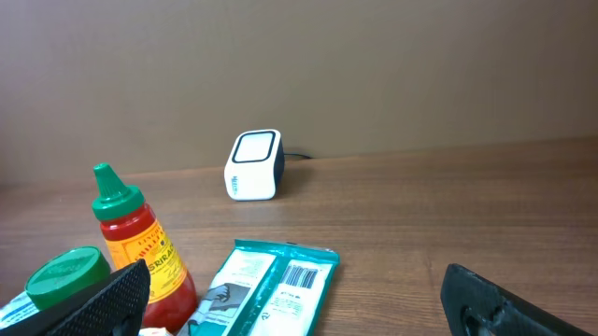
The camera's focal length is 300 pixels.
Prompt: To keep the bottle located at 135,237 from colliding with the pale green packet located at 263,300, which sideways direction in the image should it not be moved, left or right?
Response: right

Prompt: After trading the spots of the pale green packet located at 263,300 and the bottle located at 135,237, which way would the pale green packet located at 263,300 have moved in the picture, left or right?
Response: left

Prompt: When a scanner sweeps this picture from top to bottom, does it reach the bottle located at 135,237 later than the pale green packet located at 263,300?
Response: no

